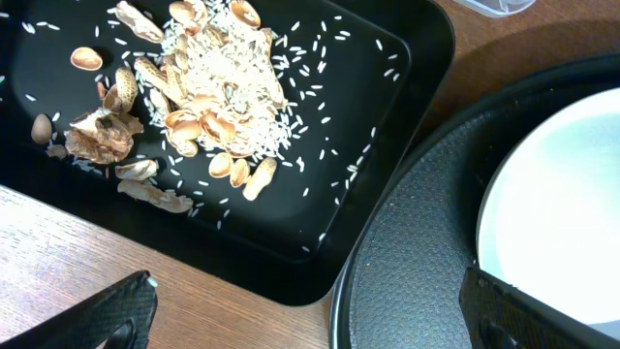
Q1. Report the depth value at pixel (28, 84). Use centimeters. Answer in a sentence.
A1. By my estimate, pixel (28, 84) is 20.2 centimeters from the camera.

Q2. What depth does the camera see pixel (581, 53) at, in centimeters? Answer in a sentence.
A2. The photo places pixel (581, 53) at a depth of 20.4 centimeters.

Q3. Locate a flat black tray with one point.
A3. (368, 116)

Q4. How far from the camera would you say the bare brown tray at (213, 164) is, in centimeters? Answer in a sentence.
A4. I can't answer that: there isn't a bare brown tray in the photo.

